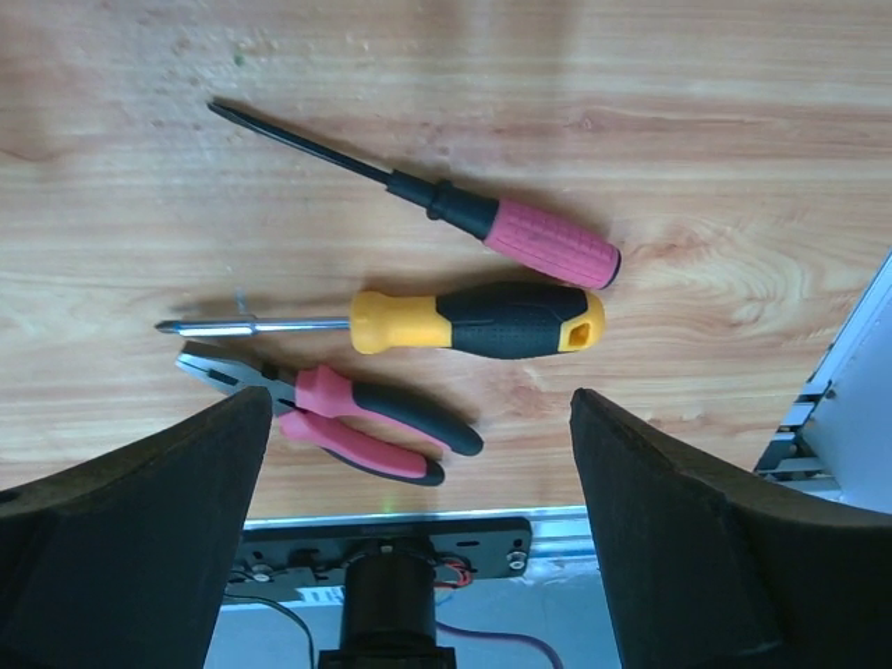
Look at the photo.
Question: If a spotlight sweeping sideways lit the pliers at [317, 396] first and then the screwdriver at [540, 240], which way was it moving, left or right?
A. left
B. right
Answer: B

Question: Counting sideways only, which of the pliers at [317, 396] or the screwdriver at [540, 240] sits farther from the left side of the frame?
A. the screwdriver
B. the pliers
Answer: A

Question: Treating the image as a 2D array with row 0 at the bottom, is the screwdriver at [540, 240] in a lower-numbered row than the pliers at [317, 396]?
A. yes
B. no
Answer: B

Question: Sweeping upward from the bottom border of the picture, would the screwdriver at [540, 240] be reached before the pliers at [317, 396]?
A. yes
B. no
Answer: B

